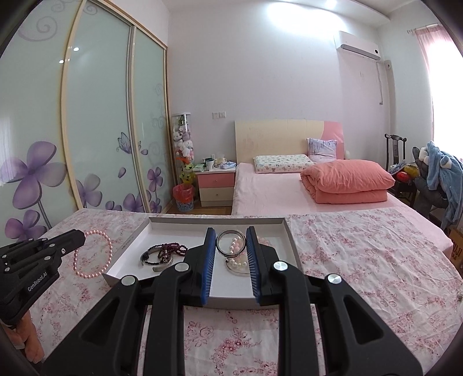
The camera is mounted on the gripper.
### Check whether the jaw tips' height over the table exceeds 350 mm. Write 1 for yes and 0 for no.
0

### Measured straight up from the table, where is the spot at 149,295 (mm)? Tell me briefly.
The spot at 149,295 is 165 mm above the table.

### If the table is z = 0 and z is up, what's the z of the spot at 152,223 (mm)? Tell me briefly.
Relative to the table, the height of the spot at 152,223 is 20 mm.

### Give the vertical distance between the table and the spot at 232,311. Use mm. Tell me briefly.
Measured up from the table, the spot at 232,311 is at 0 mm.

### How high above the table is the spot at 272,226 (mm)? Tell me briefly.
Relative to the table, the height of the spot at 272,226 is 16 mm.

